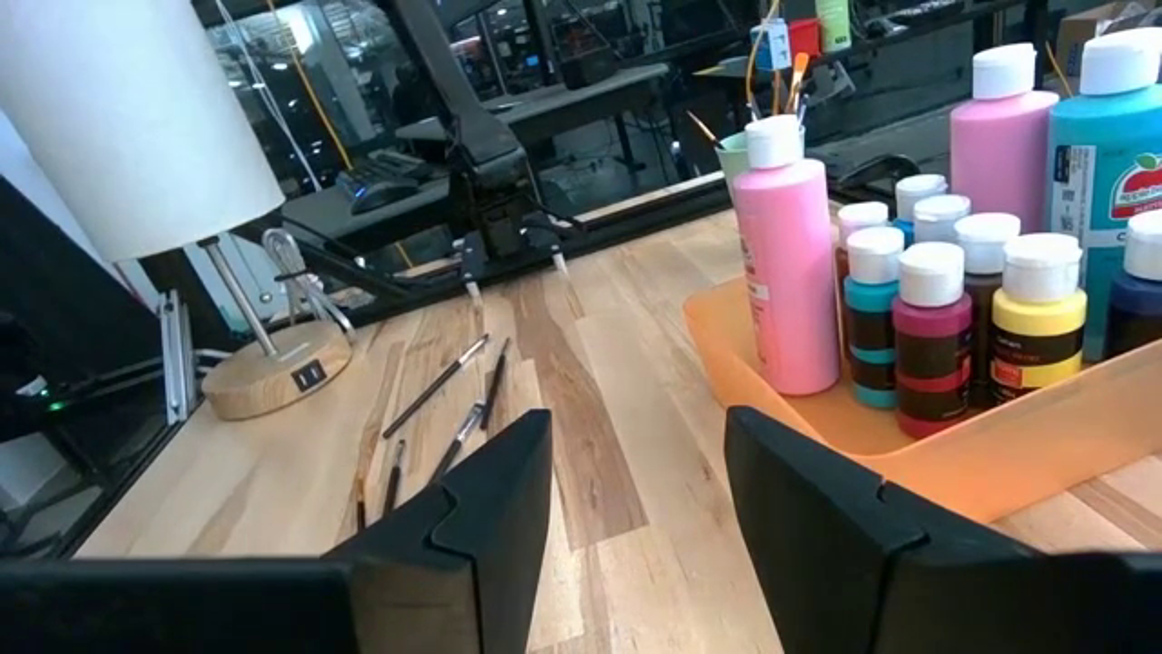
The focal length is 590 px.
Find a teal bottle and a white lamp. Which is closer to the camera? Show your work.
Teal bottle: at (1108, 120), depth ~ 26.7 cm
White lamp: at (118, 102), depth ~ 44.7 cm
Depths: 26.7 < 44.7
Answer: teal bottle
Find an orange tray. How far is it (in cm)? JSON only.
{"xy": [1075, 429], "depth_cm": 23.7}
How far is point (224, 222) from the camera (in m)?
0.50
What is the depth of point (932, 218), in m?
0.31
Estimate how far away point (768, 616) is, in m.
0.24
